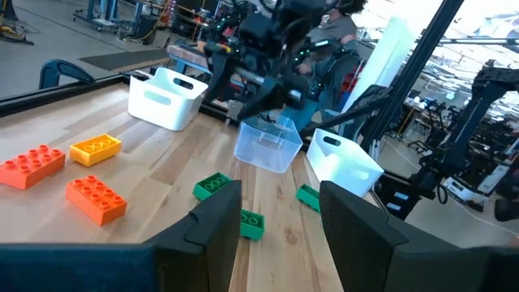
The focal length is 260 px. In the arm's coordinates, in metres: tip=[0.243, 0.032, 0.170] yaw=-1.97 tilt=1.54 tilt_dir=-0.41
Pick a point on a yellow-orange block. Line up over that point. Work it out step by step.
Yellow-orange block: at (96, 149)
Going straight down, the gripper lands: below the image
Offset right in the image ≈ -0.205 m
Offset up in the image ≈ 0.255 m
Image right, in the arm's axes = (cos(yaw), sin(yaw)) = (cos(-1.97), sin(-1.97)) = (-0.389, -0.921)
Image up, in the arm's axes = (-sin(yaw), cos(yaw)) = (0.921, -0.389)
Move = offset right × image right + offset up × image up = -0.205 × (-0.389, -0.921) + 0.255 × (0.921, -0.389) = (0.315, 0.090) m
Goal = tip + move = (0.243, 0.032) + (0.315, 0.090) = (0.558, 0.122) m
Length of the move = √(0.315² + 0.090²) = 0.328 m
Lined up before moving (within 0.02 m)? 0.328 ≥ 0.02, so no
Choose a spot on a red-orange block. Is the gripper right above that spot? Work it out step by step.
Red-orange block: at (91, 195)
Going straight down, the gripper lands: below the image
Offset right in the image ≈ -0.155 m
Offset up in the image ≈ 0.159 m
Image right, in the arm's axes = (cos(yaw), sin(yaw)) = (cos(-1.97), sin(-1.97)) = (-0.389, -0.921)
Image up, in the arm's axes = (-sin(yaw), cos(yaw)) = (0.921, -0.389)
Move = offset right × image right + offset up × image up = -0.155 × (-0.389, -0.921) + 0.159 × (0.921, -0.389) = (0.207, 0.081) m
Goal = tip + move = (0.243, 0.032) + (0.207, 0.081) = (0.450, 0.113) m
Length of the move = √(0.207² + 0.081²) = 0.222 m
Lined up (within 0.02 m)? 0.222 ≥ 0.02, so no
